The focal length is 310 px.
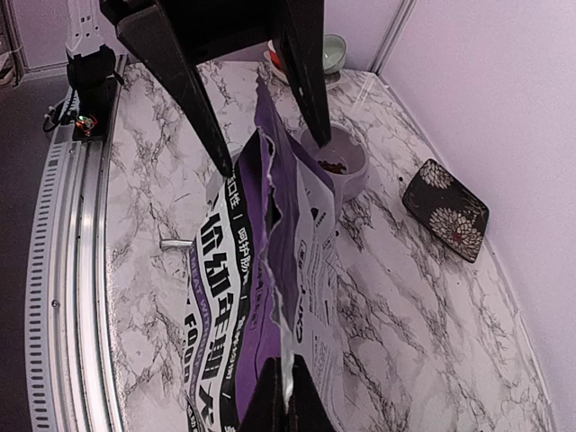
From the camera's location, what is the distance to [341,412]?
34.0 centimetres

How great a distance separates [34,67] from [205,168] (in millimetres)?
599

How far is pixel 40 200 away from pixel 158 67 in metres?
0.453

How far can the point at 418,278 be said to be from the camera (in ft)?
1.580

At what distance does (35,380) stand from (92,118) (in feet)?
1.453

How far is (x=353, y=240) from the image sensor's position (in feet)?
1.618

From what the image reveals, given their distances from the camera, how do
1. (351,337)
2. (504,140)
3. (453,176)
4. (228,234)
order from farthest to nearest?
(453,176) → (504,140) → (351,337) → (228,234)

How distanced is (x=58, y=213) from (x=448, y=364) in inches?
25.90

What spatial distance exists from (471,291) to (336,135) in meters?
0.394

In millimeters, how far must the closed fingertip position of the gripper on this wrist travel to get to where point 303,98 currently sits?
107

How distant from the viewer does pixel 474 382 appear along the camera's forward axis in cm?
39.3

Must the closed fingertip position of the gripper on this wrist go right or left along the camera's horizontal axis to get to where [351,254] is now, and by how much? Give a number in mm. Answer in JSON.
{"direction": "right", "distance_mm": 110}

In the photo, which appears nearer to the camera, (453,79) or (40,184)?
(40,184)

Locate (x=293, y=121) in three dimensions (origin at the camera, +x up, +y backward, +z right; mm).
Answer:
(191, -624, 28)

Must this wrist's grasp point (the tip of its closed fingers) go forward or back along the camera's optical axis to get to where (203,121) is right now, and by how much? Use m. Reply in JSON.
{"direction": "forward", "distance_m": 0.022}

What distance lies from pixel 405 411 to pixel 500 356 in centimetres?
24.0

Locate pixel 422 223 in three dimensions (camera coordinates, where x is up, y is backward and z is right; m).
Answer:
(-0.018, -0.537, 0.264)

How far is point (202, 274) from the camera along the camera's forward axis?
0.185m

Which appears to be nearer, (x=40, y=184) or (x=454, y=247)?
(x=40, y=184)

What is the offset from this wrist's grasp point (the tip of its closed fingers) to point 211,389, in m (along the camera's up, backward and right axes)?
(-0.034, -0.040, -0.035)

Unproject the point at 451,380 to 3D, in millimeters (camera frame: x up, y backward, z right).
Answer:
(-262, -390, 269)

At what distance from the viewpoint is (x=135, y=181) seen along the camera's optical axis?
1.511ft

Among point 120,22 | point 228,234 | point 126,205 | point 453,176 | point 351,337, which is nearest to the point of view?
point 120,22

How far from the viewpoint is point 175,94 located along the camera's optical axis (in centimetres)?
11.1

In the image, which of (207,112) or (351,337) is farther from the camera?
(351,337)

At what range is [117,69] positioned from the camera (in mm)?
612

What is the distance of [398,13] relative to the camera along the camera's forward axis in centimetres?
73.4
